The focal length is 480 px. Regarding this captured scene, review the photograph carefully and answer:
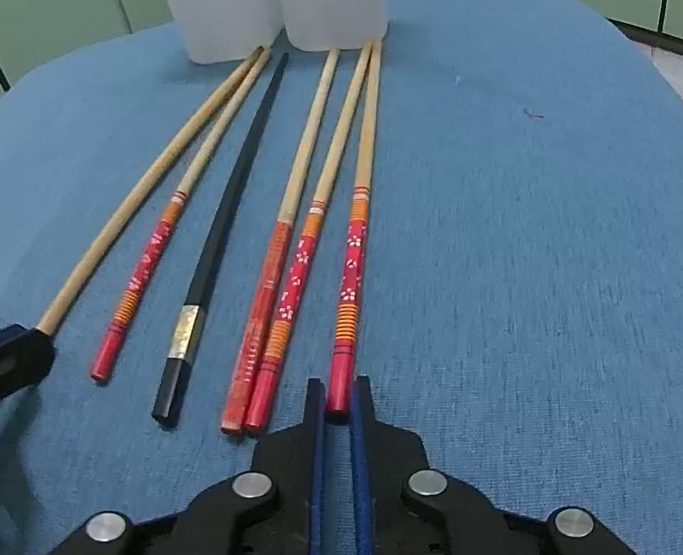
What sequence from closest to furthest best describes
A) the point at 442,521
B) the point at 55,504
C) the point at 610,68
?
the point at 442,521 < the point at 55,504 < the point at 610,68

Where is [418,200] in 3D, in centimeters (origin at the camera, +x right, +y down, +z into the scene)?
(2.9, -2.9, 17.5)

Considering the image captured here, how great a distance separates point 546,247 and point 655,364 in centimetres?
5.5

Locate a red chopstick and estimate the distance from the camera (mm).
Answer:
(350, 277), 150 mm

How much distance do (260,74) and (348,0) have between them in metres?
0.07

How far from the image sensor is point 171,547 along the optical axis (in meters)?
0.06

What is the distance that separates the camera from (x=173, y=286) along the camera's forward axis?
0.17 m

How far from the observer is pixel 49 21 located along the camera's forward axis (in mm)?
1099

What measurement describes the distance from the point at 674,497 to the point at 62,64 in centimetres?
55.2

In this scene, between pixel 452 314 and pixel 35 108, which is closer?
pixel 452 314

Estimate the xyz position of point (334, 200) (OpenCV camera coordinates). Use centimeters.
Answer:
(-0.3, -2.9, 18.1)

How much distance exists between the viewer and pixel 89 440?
0.419ft

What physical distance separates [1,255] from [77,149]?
87 millimetres

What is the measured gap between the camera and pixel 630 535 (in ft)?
0.29

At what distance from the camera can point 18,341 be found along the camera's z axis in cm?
13.7

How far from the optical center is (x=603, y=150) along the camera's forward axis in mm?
180

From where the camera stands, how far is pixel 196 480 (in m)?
0.12

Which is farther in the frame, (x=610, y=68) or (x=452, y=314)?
(x=610, y=68)
